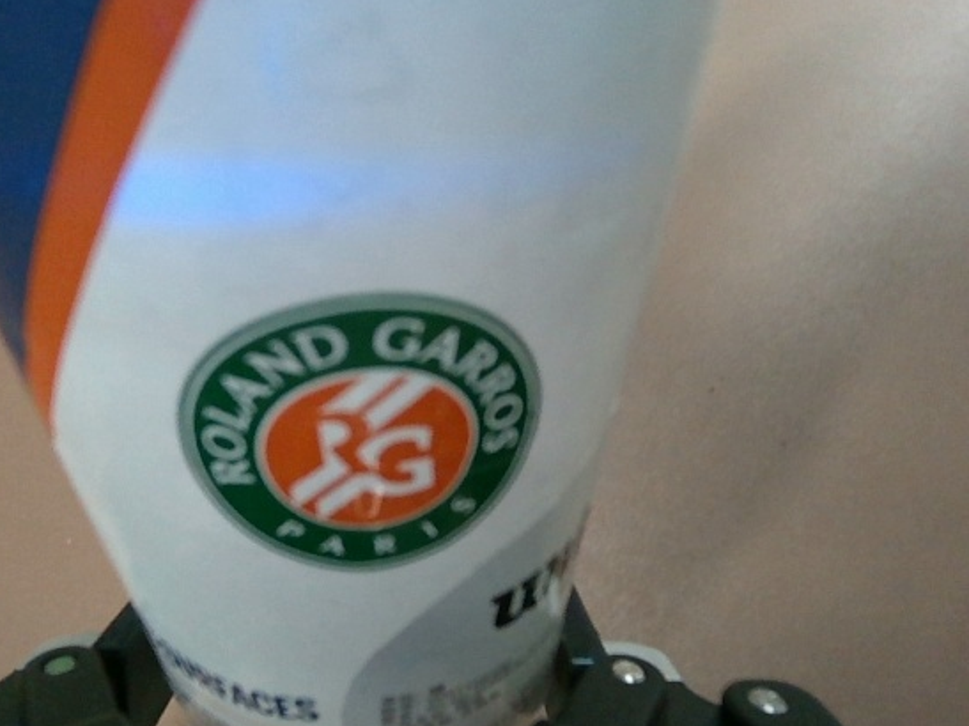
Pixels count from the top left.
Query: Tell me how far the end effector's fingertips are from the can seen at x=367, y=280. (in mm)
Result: Close to 127 mm.
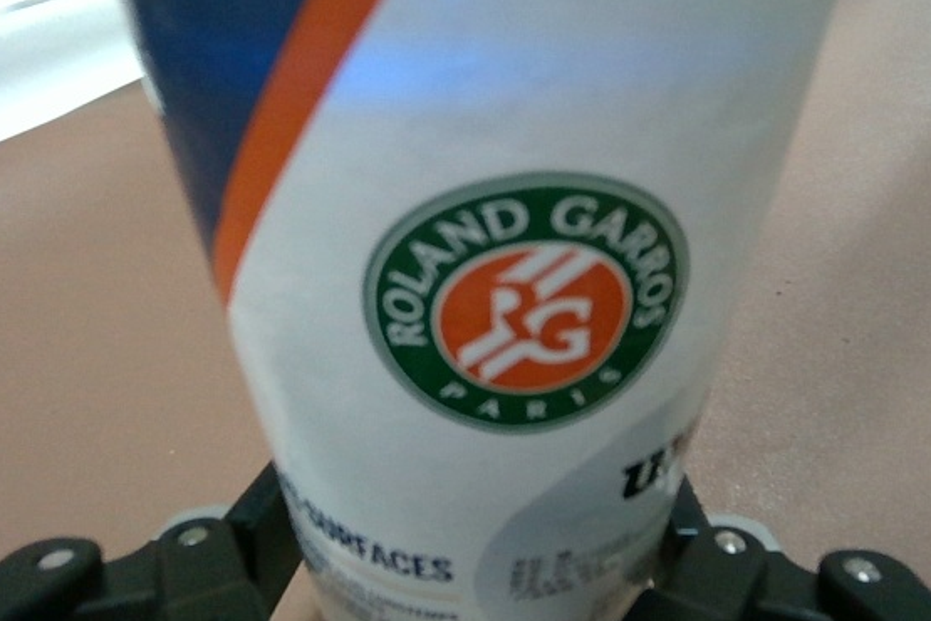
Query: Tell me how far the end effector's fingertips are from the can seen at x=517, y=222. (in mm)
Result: Close to 122 mm.
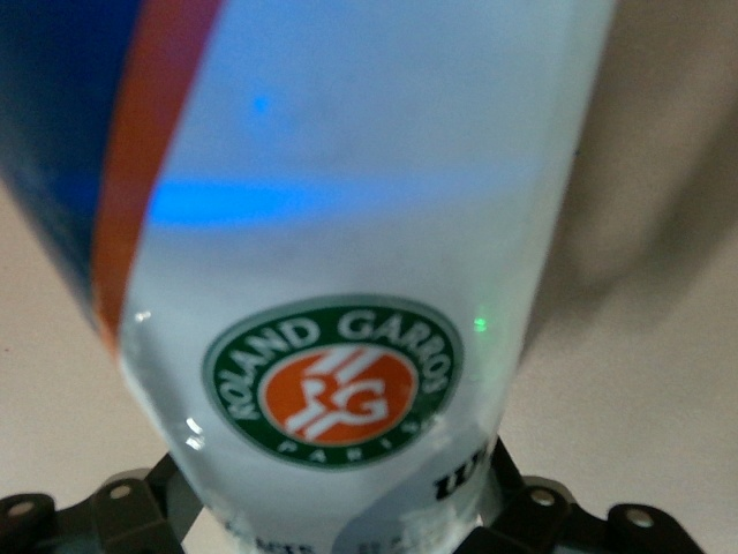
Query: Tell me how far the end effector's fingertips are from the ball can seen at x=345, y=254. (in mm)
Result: Close to 108 mm.
